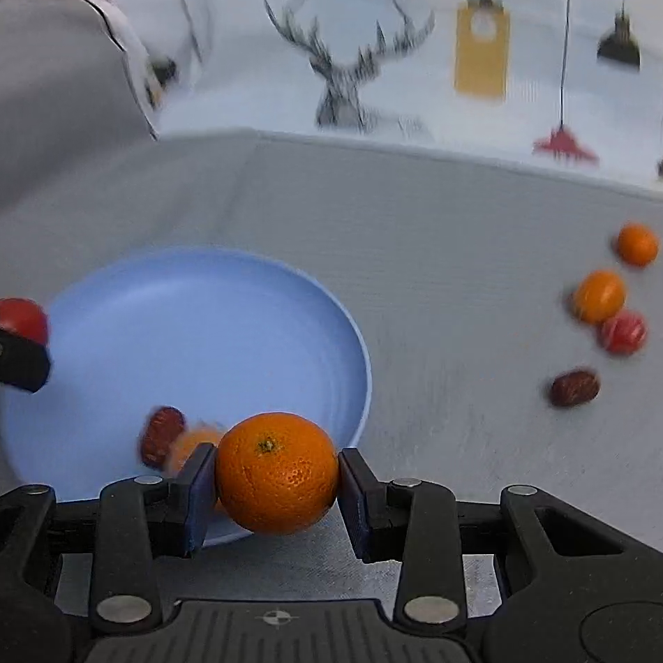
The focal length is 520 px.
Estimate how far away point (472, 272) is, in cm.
35.6
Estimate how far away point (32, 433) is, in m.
0.255
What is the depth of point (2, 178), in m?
0.345
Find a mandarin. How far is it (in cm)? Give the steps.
Position in the image: (276, 470)
Edge pixels: (277, 412), (277, 534)
Apparent size = 534 − 412 = 122 px
Physical size ≈ 3.1 cm
Depth = focal length × physical size / apparent size = 520 × 3.1 / 122 = 13.2 cm
